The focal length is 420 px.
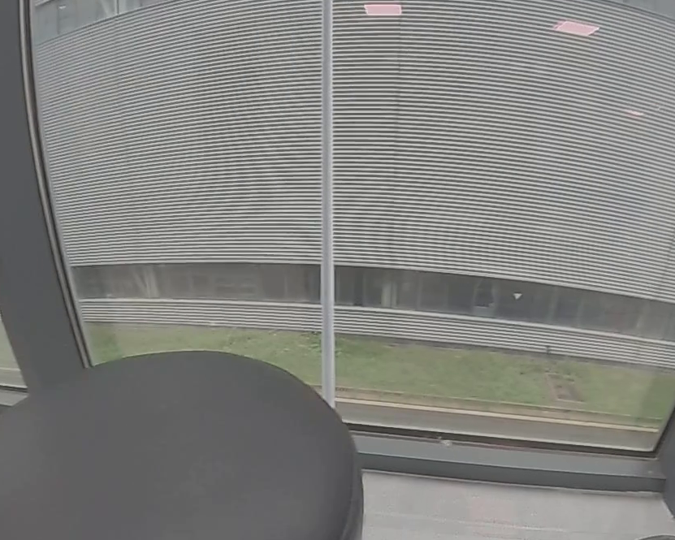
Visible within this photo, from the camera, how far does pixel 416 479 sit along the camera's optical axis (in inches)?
30.33

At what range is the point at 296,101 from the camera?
738 millimetres

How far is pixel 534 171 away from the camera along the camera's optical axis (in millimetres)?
693

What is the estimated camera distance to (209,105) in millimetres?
763

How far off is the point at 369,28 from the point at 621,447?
966 millimetres

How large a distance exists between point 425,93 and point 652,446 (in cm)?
85.8

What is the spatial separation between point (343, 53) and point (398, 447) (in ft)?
2.460

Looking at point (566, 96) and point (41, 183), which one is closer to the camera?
point (566, 96)

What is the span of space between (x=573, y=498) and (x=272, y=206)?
0.831 meters

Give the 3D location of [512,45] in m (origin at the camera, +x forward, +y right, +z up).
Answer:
(0.653, 0.275, 0.379)

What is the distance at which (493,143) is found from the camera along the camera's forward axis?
2.287 feet

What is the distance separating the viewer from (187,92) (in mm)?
762

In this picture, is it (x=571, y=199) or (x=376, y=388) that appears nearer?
(x=571, y=199)

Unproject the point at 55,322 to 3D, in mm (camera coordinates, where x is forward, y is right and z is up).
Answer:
(872, -653, -86)

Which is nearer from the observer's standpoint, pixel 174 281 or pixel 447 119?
pixel 447 119

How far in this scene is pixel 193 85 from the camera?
2.484ft

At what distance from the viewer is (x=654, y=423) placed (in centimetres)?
73.6

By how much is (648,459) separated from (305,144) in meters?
0.962

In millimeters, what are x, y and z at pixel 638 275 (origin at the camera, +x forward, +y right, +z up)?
(690, 553, 21)

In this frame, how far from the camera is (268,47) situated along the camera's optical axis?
72.1 centimetres

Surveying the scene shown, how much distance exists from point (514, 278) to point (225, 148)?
0.572 m
